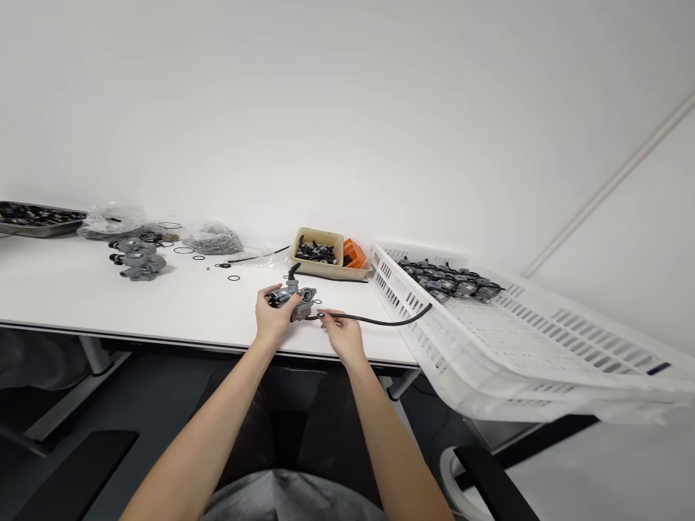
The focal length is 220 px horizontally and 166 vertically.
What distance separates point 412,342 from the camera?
468 millimetres

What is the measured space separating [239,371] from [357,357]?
174 mm

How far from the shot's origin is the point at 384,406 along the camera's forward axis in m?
0.317

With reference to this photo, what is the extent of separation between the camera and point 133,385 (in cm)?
84.9

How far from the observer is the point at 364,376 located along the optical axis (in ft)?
1.108

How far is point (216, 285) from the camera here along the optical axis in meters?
0.532

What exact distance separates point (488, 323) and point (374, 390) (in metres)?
0.472

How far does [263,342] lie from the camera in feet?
1.072

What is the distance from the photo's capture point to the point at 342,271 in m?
0.674

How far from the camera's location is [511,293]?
766 mm

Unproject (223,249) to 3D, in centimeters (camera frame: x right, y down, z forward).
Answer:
(-38.7, -4.5, 65.9)

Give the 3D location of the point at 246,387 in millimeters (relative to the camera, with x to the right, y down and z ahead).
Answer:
(-134, 221, 283)

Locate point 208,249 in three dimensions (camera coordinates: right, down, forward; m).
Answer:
(-0.418, -0.043, 0.628)

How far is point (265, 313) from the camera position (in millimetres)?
359

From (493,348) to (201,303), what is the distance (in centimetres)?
69.2

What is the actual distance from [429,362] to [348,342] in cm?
16.0

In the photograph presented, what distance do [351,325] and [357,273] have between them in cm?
32.1
